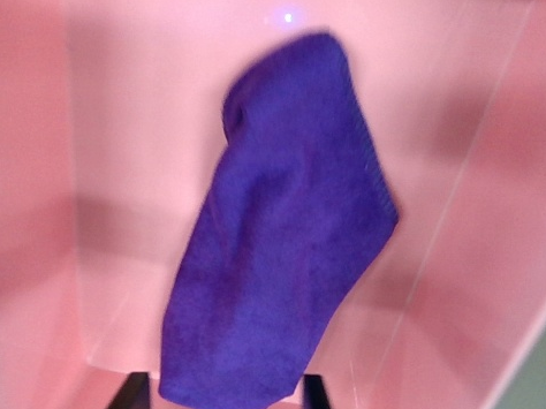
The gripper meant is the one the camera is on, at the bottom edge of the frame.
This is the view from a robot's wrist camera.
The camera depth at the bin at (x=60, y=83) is 9.1 inches.
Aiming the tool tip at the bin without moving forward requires 3.6 inches left and 5.1 inches up.
